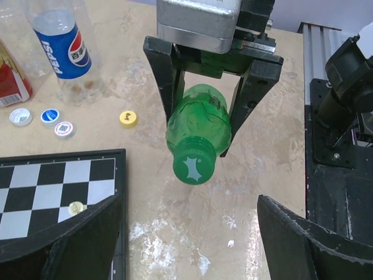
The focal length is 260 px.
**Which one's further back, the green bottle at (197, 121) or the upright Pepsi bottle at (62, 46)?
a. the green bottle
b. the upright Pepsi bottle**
b.

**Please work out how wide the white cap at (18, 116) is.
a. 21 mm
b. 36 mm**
b.

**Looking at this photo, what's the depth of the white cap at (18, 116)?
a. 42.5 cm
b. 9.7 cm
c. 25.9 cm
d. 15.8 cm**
a.

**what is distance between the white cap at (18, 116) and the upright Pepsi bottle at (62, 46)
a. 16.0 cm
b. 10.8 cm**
a.

